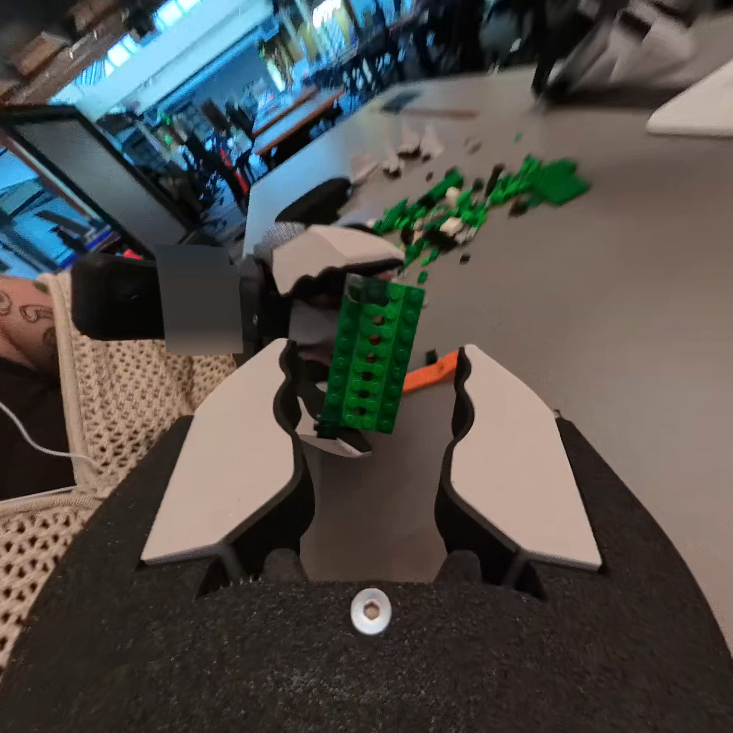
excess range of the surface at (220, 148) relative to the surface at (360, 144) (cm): 286
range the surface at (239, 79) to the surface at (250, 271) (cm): 642
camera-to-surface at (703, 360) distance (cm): 18
